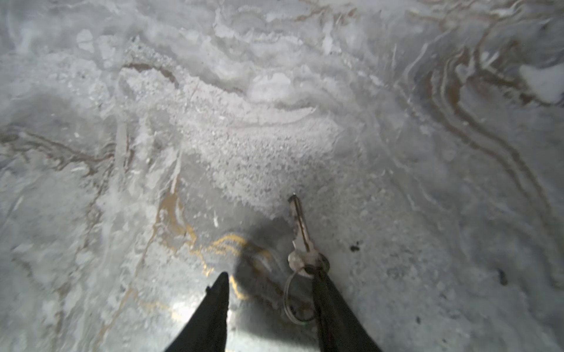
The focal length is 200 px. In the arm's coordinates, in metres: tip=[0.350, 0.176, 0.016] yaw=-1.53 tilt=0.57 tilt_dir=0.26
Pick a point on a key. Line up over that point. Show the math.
Key: pixel (306, 255)
Where the gripper would land: (271, 275)
Offset right in the picture ~ 0.018 m
Offset up in the picture ~ 0.010 m
Picture right, in the arm's axes = (cos(yaw), sin(yaw)) = (cos(-1.53), sin(-1.53)) = (0.041, -0.999)
Picture up, in the arm's axes = (-sin(yaw), cos(yaw)) = (0.999, 0.041)
Move = offset right * picture right + offset up * picture up = 0.018 * (0.041, -0.999) + 0.010 * (0.999, 0.041) = (0.011, -0.018) m
New position = tip + move = (0.350, 0.176) + (0.011, -0.018) = (0.361, 0.158) m
Length of the move = sqrt(0.011**2 + (-0.018)**2) = 0.021 m
Lined up before moving (within 0.02 m)? 0.021 >= 0.02, so no
